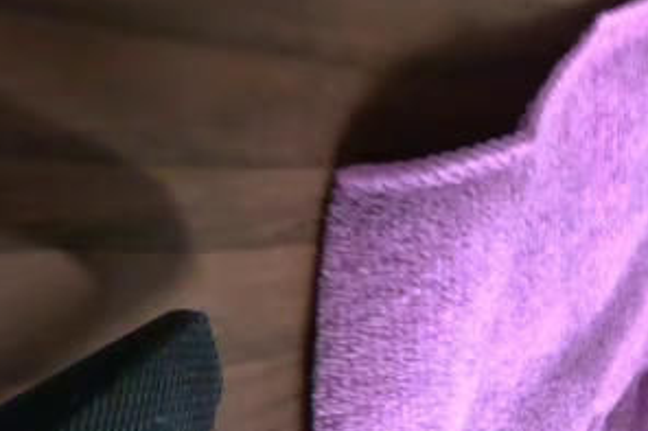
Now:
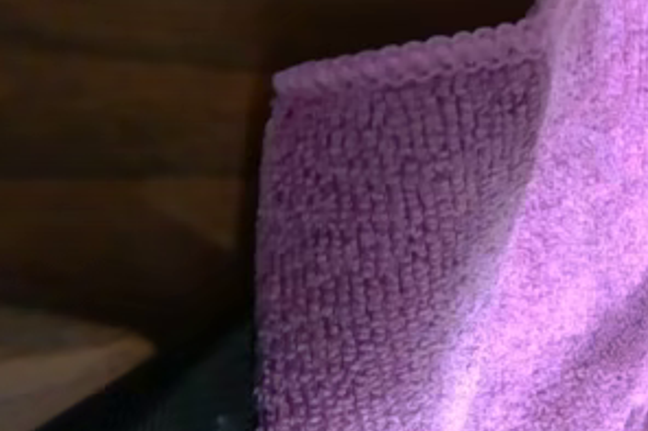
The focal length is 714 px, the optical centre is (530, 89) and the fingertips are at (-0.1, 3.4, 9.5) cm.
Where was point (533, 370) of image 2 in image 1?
[517, 382]
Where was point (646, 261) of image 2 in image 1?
[607, 293]
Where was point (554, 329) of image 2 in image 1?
[535, 349]
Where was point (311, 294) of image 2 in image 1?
[373, 331]
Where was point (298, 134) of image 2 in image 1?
[363, 218]
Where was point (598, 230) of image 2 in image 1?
[570, 269]
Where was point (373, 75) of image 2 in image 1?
[423, 178]
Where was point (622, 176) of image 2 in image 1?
[590, 225]
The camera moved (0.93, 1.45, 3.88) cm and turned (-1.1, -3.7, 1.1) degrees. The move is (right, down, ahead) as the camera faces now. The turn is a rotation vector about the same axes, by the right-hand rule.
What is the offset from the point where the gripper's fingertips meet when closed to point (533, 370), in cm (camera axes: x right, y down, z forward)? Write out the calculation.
Same point in image 1: (517, 382)
Lens distortion: small
Corrected for the turn = (517, 382) rotated by (1.1, 3.7, -1.1) degrees = (569, 366)
Shift in x = 569 - 533 = 36 px
Pixels from centre = 569 - 530 = 39 px
Depth = (focal length * move right - pixels from centre * move ahead) / shift = (714 * 0.93 - 39 * 3.88) / 36 = (664.02 - 151.32) / 36 = 512.7 / 36 = 14.2 cm
Right of the camera = (x - centre x) * depth / focal length = (533 - 530) * 14.2 / 714 = 0.1 cm
Down from the camera = (y - centre y) * depth / focal length = (370 - 89) * 14.2 / 714 = 5.6 cm
From the fingertips = (right, down, depth) - fingertips = (0.1, 5.6, 14.2) - (-0.1, 3.4, 9.5) = (0.2, 2.2, 4.7) cm
Between the fingers? no
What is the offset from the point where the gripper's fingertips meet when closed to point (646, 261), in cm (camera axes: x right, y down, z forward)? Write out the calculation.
Same point in image 1: (607, 293)
Lens distortion: small, but the parallax is too slight for a reliable depth
Depth ~ 17.6 cm
Right of the camera = (x - centre x) * depth / focal length = (646 - 530) * 17.6 / 714 = 2.9 cm
Down from the camera = (y - centre y) * depth / focal length = (261 - 89) * 17.6 / 714 = 4.2 cm
From the fingertips = (right, down, depth) - fingertips = (2.9, 4.2, 17.6) - (-0.1, 3.4, 9.5) = (3.0, 0.8, 8.1) cm
Between the fingers? no
